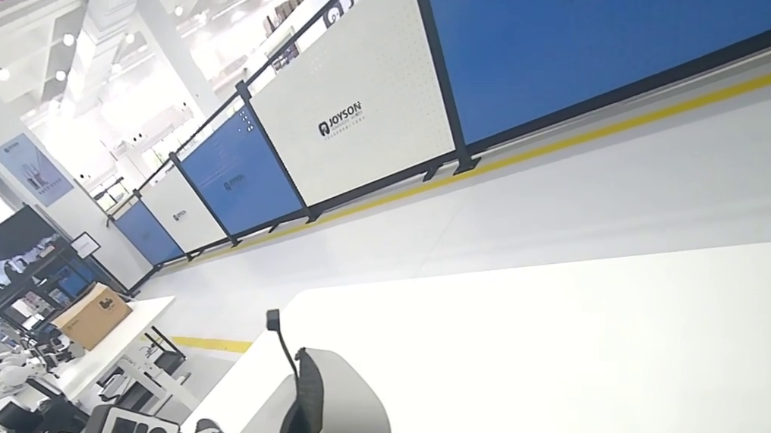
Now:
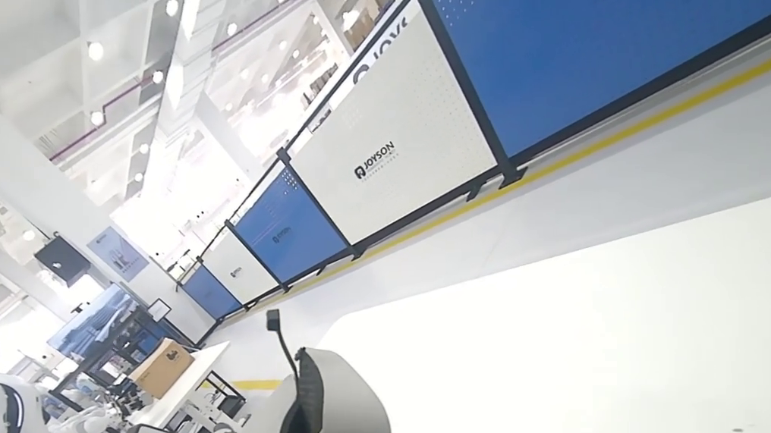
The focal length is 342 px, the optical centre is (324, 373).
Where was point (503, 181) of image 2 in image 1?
[458, 167]
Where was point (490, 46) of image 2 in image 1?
[468, 23]
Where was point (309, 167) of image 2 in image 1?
[270, 111]
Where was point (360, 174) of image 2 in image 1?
[324, 131]
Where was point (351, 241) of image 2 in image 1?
[308, 202]
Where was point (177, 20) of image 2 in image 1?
out of view
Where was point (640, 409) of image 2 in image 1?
[548, 418]
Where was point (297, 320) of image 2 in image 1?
[246, 278]
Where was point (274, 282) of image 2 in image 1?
[222, 233]
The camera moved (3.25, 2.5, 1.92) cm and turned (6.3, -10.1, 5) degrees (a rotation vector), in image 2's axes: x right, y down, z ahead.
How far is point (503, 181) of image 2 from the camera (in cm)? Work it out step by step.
In image 1: (458, 167)
Lens distortion: small
Corrected for the turn = (458, 167) rotated by (-6.3, 10.1, -5) degrees = (504, 187)
Parallax in y = 187 − 181 = 6 px, too small to triangulate
Estimated depth ≈ 215.7 cm
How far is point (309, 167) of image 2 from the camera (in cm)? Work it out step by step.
In image 1: (270, 111)
Lens distortion: small
Corrected for the turn = (270, 111) rotated by (-6.3, 10.1, -5) degrees = (313, 172)
Parallax in y = 172 − 167 = 5 px, too small to triangulate
Estimated depth ≈ 272.7 cm
